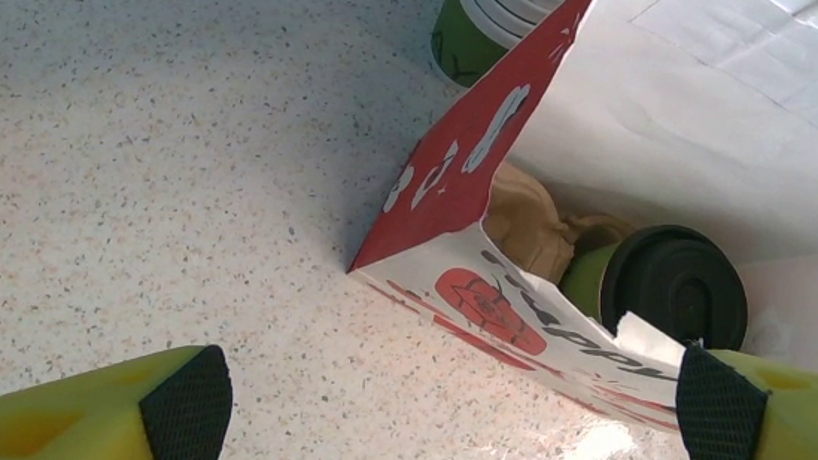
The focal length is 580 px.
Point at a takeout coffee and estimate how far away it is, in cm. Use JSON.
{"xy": [668, 283], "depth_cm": 30.4}
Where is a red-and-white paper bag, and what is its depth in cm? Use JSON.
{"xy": [745, 91], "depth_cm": 23.7}
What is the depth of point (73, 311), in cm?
32.4
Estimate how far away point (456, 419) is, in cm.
37.5
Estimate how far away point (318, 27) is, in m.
0.41
